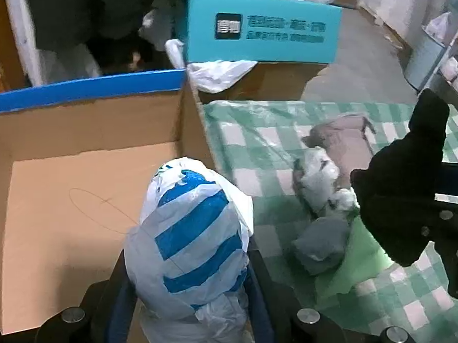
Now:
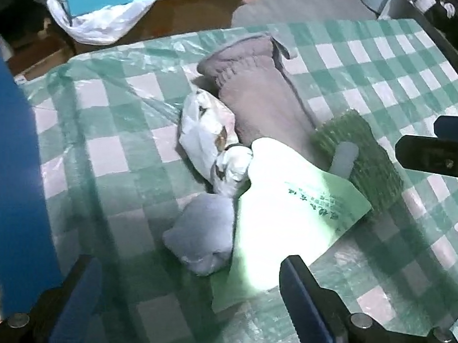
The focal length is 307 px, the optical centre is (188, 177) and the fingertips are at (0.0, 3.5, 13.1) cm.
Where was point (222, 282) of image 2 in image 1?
[327, 281]
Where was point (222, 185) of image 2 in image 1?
[332, 213]
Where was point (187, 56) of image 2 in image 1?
[298, 119]
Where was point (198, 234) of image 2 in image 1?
[324, 241]
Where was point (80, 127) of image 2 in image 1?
[227, 158]
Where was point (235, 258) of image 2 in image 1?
[344, 262]
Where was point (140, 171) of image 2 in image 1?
[270, 197]
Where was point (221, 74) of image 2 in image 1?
[328, 138]
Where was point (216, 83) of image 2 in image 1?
[323, 144]
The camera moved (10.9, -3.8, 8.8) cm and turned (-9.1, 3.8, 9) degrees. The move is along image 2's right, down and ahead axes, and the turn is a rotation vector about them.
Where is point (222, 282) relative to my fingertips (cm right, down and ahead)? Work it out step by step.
Same point in image 1: (327, 281)
Lens distortion: too large to triangulate
Depth: about 21.5 cm
Right of the camera: about 2.5 cm
Down from the camera: about 7.7 cm
Offset = (right, down, depth) - fingertips = (2.5, 7.7, 21.5) - (0.0, 3.5, 13.1) = (2.5, 4.2, 8.4) cm
Between the fingers? no
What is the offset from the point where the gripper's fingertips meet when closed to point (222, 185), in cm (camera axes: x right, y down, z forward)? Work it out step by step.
Same point in image 1: (332, 213)
Lens distortion: too large to triangulate
Depth: about 22.0 cm
Right of the camera = (x - centre x) * depth / focal length = (222 - 188) * 22.0 / 307 = 2.4 cm
Down from the camera = (y - centre y) * depth / focal length = (185 - 177) * 22.0 / 307 = 0.6 cm
Offset = (right, down, depth) - fingertips = (2.4, 0.6, 22.0) - (0.0, 3.5, 13.1) = (2.4, -2.9, 8.9) cm
Between the fingers? no
